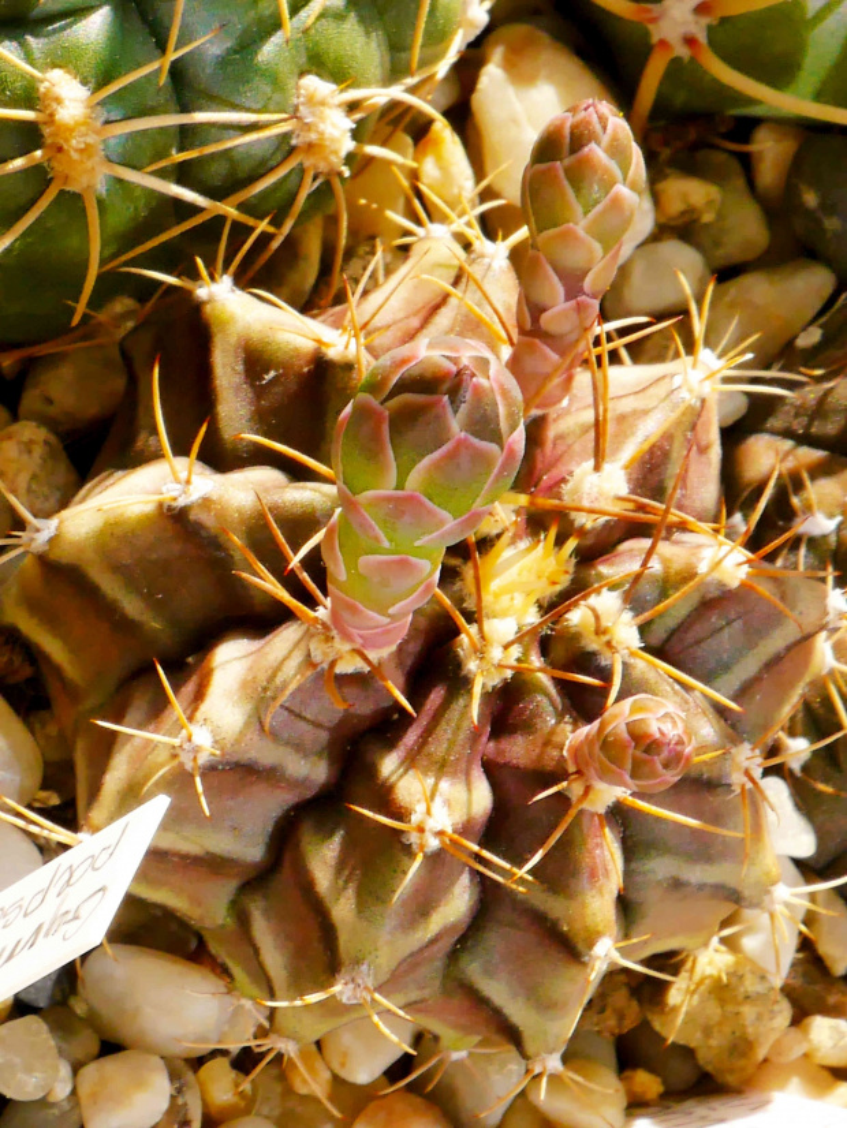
Length of the large cactus bud seen at (415,480) (longest side)?
=> 2.0cm.
